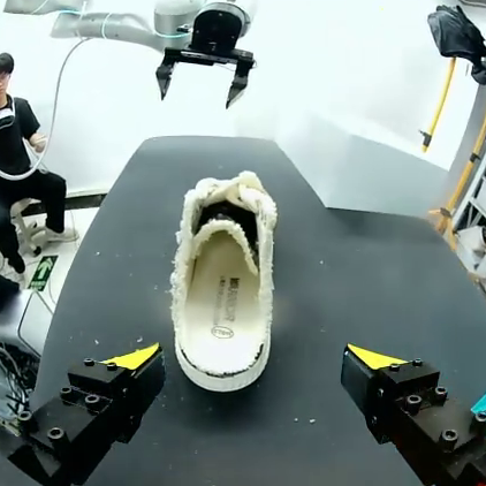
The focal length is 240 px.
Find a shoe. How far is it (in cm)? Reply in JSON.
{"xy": [222, 274], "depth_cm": 22.6}
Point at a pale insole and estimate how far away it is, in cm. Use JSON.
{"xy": [222, 332], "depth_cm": 18.3}
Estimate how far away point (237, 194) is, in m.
0.246
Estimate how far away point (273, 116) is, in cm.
132.3
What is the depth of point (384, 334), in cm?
23.7
